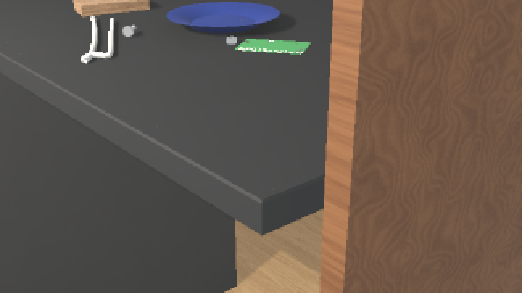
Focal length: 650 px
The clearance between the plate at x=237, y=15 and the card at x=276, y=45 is 1.8 centimeters.
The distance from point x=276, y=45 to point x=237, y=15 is 17.0 centimeters.
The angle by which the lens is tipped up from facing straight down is 66°.
